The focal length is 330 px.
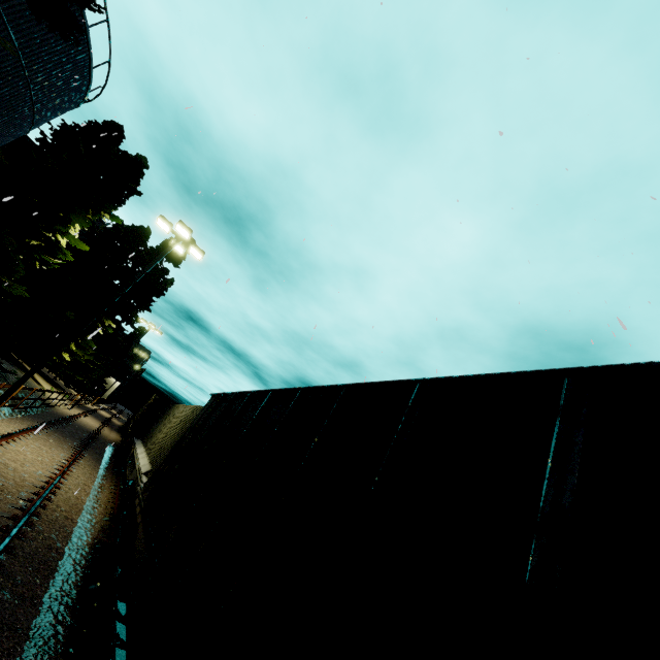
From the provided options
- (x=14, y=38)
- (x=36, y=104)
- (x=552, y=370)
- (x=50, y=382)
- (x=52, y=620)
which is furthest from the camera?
(x=50, y=382)

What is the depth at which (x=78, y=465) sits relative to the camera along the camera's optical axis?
44.4ft

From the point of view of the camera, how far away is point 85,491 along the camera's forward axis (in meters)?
11.4

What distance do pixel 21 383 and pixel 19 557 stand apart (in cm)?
816

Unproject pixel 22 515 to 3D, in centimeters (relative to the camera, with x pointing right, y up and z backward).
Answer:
(-654, -393, -701)

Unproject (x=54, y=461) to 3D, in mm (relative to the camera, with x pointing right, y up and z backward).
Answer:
(-10116, -4822, -12102)

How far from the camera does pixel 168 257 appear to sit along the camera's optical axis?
108ft

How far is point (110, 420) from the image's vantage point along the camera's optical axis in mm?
43562

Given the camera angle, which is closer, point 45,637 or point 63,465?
point 45,637

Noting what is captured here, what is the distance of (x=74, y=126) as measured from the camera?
925 inches

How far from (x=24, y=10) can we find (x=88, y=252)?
11.2 metres

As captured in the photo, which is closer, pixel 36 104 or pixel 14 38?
pixel 14 38

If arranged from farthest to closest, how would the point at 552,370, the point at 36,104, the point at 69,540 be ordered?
the point at 36,104 → the point at 69,540 → the point at 552,370

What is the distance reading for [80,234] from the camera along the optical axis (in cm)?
2722

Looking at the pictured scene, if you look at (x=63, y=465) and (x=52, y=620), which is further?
(x=63, y=465)

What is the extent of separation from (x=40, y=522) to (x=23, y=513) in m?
0.42

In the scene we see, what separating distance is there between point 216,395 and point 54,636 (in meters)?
5.36

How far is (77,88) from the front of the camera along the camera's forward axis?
1573 centimetres

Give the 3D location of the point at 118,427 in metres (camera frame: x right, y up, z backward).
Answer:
(-26.49, -12.18, -41.25)

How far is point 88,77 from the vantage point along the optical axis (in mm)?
15703

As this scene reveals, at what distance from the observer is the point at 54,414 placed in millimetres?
22062

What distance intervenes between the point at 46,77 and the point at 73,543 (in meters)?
17.7

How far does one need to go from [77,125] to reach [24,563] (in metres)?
28.7
